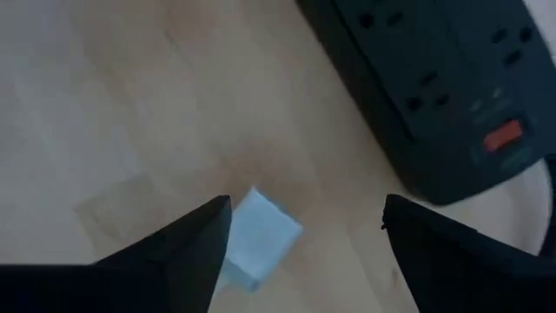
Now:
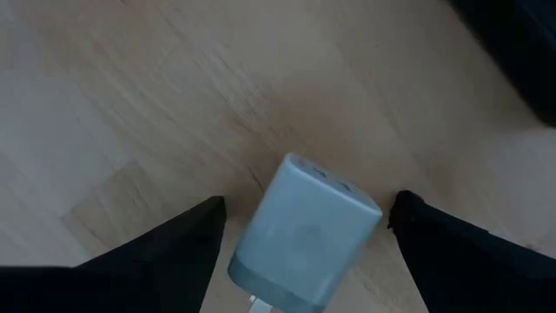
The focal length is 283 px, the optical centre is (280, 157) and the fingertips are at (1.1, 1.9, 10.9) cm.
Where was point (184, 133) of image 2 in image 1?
[185, 160]
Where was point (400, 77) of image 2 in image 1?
[326, 153]
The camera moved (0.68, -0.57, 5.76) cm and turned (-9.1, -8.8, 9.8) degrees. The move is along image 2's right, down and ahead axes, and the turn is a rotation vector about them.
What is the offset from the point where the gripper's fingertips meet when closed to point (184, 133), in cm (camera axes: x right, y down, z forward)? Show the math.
Same point in image 1: (185, 160)
Lens distortion: small
Corrected for the turn = (185, 160) rotated by (9.1, 8.8, -9.8) degrees = (229, 128)
Disparity in x = 229 − 184 = 45 px
Pixels from centre = 229 − 280 = -51 px
Depth = (focal length × move right − pixels from centre × move ahead) / disparity = (283 × 0.68 − (-51) × 5.76) / 45 = (192.44 − (-293.76)) / 45 = 486.2 / 45 = 10.8 cm
Right of the camera = (x − centre x) × depth / focal length = (184 − 280) × 10.8 / 283 = -3.7 cm
Down from the camera = (y − centre y) × depth / focal length = (133 − 157) × 10.8 / 283 = -0.9 cm
Offset = (right, down, depth) − fingertips = (-3.7, -0.9, 10.8) − (1.1, 1.9, 10.9) = (-4.8, -2.8, -0.1) cm
Between the fingers? no
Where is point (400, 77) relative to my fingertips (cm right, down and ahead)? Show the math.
Same point in image 1: (326, 153)
Lens distortion: small
Corrected for the turn = (326, 153) rotated by (9.1, 8.8, -9.8) degrees = (368, 95)
Disparity in x = 368 − 400 = -32 px
Pixels from centre = 368 − 280 = 88 px
Depth = (focal length × move right − pixels from centre × move ahead) / disparity = (283 × 0.68 − 88 × 5.76) / (-32) = (192.44 − 506.88) / (-32) = -314.44 / (-32) = 9.8 cm
Right of the camera = (x − centre x) × depth / focal length = (400 − 280) × 9.8 / 283 = 4.2 cm
Down from the camera = (y − centre y) × depth / focal length = (77 − 157) × 9.8 / 283 = -2.8 cm
Offset = (right, down, depth) − fingertips = (4.2, -2.8, 9.8) − (1.1, 1.9, 10.9) = (3.1, -4.7, -1.1) cm
Between the fingers? no
